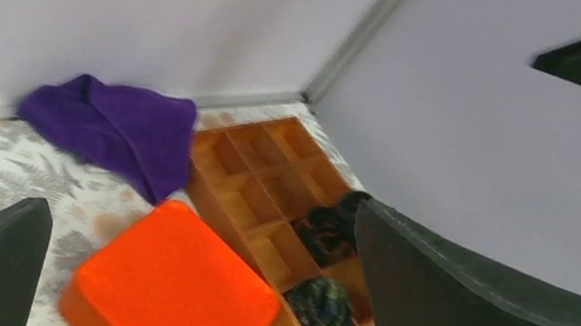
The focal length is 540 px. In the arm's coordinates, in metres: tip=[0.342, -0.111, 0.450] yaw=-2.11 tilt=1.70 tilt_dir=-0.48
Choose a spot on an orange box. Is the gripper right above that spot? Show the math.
Orange box: pixel (169, 305)
Spot straight below the gripper: below the image
Error right in the image ≈ 0.132 m
Error up in the image ≈ 0.205 m
Image right, in the arm's axes = (cos(yaw), sin(yaw)) = (cos(-2.11), sin(-2.11)) = (-0.513, -0.858)
Image up, in the arm's axes = (-sin(yaw), cos(yaw)) = (0.858, -0.513)
Move = error right * image right + error up * image up = 0.132 * (-0.513, -0.858) + 0.205 * (0.858, -0.513) = (0.108, -0.218) m
New position = tip + move = (0.342, -0.111) + (0.108, -0.218) = (0.450, -0.329) m
Distance to move = sqrt(0.108^2 + (-0.218)^2) = 0.243 m
Lined up (within 0.02 m)? 0.243 >= 0.02, so no
